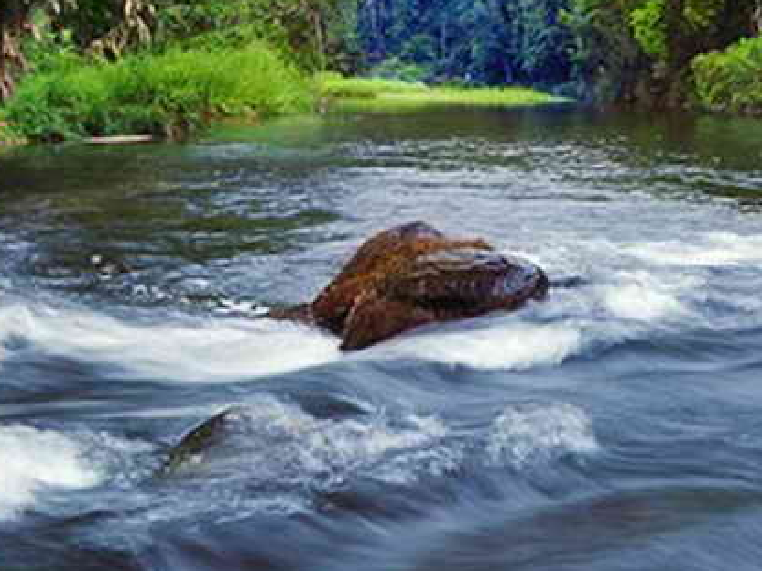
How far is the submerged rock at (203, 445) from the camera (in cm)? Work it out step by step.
Edges: (167, 474), (233, 408)
Actual size ≈ 35.1 cm
Apparent size = √((233 − 167)² + (474 − 408)²) = 93 px
Focal length ≈ 1170 px
Depth = focal length × actual size ÷ apparent size = 1170 × 35.1 ÷ 93 = 441.6 cm
